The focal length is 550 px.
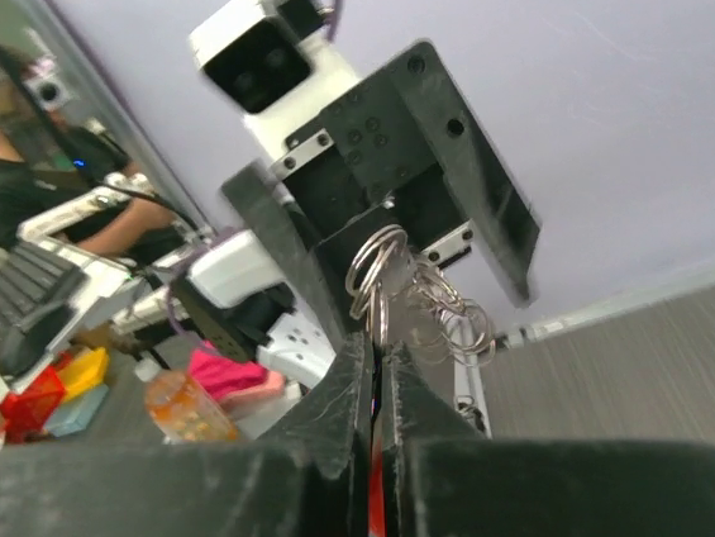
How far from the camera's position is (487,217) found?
20.3 cm

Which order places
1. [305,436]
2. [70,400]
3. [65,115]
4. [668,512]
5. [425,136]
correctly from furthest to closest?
[70,400] → [65,115] → [425,136] → [305,436] → [668,512]

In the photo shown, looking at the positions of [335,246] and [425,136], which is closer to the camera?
[425,136]

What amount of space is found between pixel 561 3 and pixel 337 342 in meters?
0.590

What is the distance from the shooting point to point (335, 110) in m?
0.249

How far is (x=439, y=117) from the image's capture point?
224mm

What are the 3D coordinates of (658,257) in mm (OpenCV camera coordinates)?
(464, -17, 812)

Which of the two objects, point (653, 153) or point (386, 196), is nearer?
point (386, 196)

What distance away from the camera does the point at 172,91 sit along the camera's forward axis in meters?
0.709

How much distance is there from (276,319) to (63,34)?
0.414 meters

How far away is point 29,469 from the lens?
0.034 meters

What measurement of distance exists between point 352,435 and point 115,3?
2.352ft

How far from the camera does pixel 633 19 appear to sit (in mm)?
631

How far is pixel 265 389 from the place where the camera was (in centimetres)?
96.0

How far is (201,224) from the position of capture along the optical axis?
798 millimetres

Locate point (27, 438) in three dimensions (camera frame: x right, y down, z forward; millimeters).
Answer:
(-1601, 829, 2716)

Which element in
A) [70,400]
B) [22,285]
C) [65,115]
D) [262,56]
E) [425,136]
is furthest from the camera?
[70,400]

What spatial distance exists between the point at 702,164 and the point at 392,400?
2.630 feet

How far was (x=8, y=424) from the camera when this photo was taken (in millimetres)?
2652

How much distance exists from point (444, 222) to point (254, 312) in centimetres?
36.4

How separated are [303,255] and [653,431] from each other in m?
0.560

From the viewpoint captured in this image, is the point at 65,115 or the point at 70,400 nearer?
the point at 65,115

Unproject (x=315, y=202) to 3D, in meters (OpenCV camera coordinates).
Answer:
(-0.020, -0.033, 0.275)
